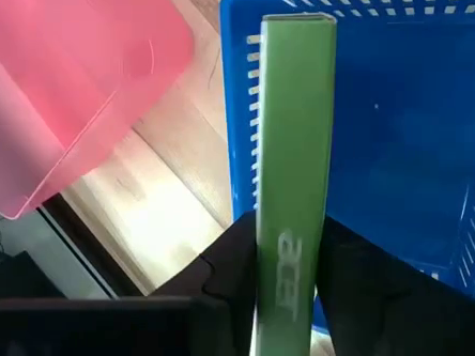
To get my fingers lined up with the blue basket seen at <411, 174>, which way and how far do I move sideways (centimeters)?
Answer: Right by 7.0cm.
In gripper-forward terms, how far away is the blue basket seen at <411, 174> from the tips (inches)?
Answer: Approximately 2.6in.
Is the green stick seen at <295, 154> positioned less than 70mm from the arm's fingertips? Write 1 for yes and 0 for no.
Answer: 1
